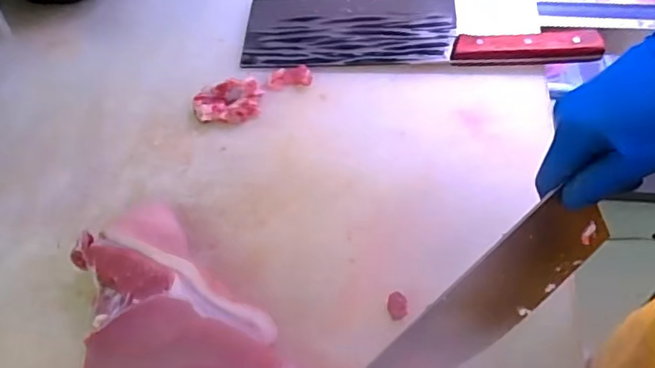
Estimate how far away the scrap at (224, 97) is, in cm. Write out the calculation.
Endpoints: (193, 98), (262, 95)
Actual size ~ 6.2 cm
Size in the image = sqrt((262 - 193)**2 + (98 - 95)**2) = 69 px
Focal length ~ 550 px
Depth = focal length * actual size / size in the image = 550 * 6.2 / 69 = 49.4 cm
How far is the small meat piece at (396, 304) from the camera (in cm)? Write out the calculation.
Endpoints: (396, 291), (396, 320)
Actual size ~ 2.1 cm
Size in the image = 320 - 291 = 29 px
Depth = focal length * actual size / size in the image = 550 * 2.1 / 29 = 39.8 cm
